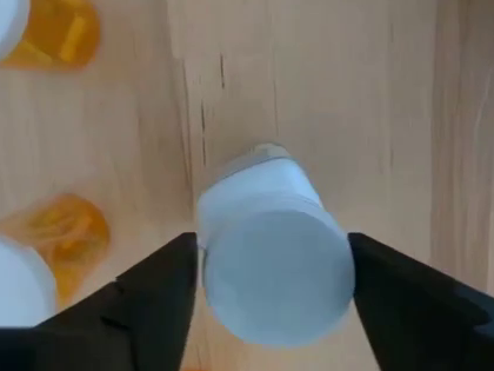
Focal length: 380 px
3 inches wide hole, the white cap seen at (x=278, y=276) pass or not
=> yes
